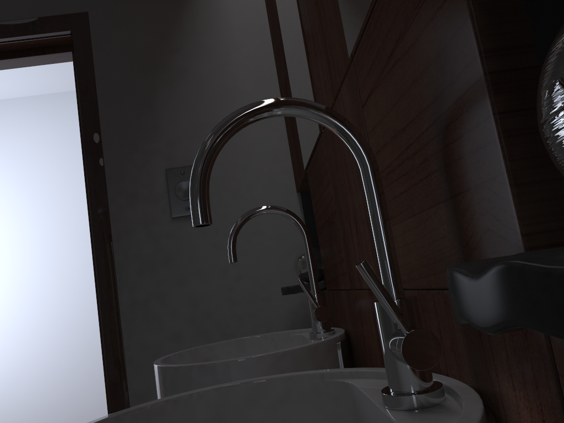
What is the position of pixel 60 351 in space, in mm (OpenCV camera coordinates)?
(-1354, 855, 2991)

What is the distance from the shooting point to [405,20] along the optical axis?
1.52 feet

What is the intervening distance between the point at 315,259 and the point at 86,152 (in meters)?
0.83

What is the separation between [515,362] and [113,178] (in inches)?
56.6

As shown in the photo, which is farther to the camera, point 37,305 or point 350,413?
point 37,305

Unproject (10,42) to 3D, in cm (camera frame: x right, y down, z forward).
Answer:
(-92, -57, 166)

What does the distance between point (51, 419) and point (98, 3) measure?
245 centimetres

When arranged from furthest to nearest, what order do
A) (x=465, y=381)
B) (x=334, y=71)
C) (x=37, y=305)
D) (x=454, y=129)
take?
1. (x=37, y=305)
2. (x=334, y=71)
3. (x=465, y=381)
4. (x=454, y=129)

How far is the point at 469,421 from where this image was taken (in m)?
0.34

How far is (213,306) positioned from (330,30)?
1.00 meters

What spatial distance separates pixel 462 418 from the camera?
349mm

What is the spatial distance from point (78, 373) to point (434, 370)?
116 inches

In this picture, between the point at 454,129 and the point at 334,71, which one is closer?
the point at 454,129

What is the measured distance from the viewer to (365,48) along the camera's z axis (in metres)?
0.60

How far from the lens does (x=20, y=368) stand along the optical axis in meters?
2.96

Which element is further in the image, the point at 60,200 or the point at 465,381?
the point at 60,200

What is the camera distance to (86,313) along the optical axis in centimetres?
303

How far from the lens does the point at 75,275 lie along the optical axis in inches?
121

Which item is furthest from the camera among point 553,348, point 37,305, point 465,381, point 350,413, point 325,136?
point 37,305

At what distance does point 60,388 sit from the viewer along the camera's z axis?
2.96m

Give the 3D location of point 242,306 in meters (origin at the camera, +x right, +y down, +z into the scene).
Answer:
(-0.12, 0.30, 1.54)

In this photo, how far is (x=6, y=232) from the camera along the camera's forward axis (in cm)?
309

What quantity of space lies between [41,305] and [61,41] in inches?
75.4
